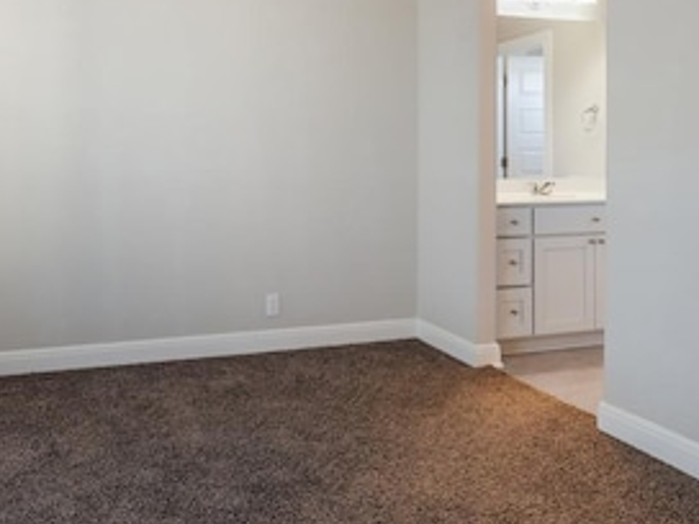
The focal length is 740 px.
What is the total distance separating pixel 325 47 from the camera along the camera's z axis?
409 centimetres

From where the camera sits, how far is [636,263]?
9.67ft

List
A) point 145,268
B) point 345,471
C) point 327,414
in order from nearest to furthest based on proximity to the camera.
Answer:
point 345,471 < point 327,414 < point 145,268

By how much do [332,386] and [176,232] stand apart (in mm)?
1161

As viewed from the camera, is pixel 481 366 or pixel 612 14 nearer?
pixel 612 14

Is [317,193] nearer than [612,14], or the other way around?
[612,14]

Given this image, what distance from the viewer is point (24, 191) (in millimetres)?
3564

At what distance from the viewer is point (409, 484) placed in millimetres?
2638

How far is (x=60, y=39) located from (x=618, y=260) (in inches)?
110

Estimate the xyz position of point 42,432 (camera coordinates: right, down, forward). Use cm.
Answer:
(-124, 67, 298)

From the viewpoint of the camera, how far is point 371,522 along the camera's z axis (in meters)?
2.37

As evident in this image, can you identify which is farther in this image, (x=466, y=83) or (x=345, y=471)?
(x=466, y=83)

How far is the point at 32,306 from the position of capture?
3658 millimetres

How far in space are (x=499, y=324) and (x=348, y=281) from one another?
0.87 metres

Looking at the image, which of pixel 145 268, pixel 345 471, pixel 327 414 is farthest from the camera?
pixel 145 268

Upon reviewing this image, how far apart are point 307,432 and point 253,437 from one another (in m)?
0.22

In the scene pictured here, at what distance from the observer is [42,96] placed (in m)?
3.53

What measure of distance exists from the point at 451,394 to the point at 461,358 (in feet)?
1.75

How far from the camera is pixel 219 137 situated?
12.9 ft

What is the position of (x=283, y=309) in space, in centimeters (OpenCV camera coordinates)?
(-38, 25, 419)

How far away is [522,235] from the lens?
13.7 feet

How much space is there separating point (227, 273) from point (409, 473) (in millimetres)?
1727

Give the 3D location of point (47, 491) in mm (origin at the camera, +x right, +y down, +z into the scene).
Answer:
(-1012, 753, 2494)
